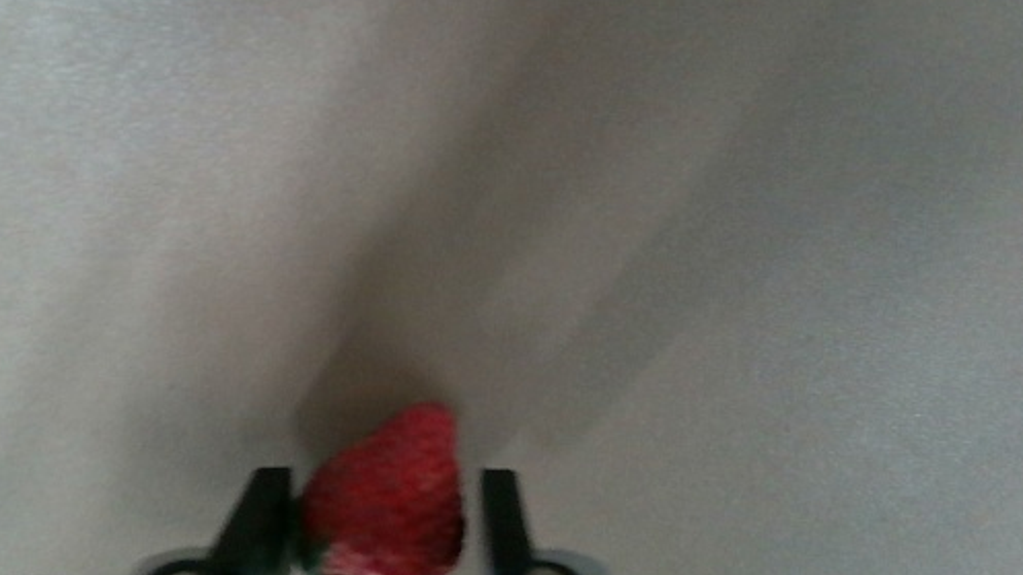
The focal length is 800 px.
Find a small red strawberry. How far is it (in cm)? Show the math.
Position in the image: (379, 508)
Edges: (299, 506), (462, 506)
Span in the image = 462 - 299 = 163 px
Real span: about 3.0 cm
Distance = focal length * real span / span in the image = 800 * 3.0 / 163 = 14.7 cm
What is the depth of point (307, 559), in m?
0.143
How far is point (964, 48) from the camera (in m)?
0.136
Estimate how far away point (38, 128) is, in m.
0.129
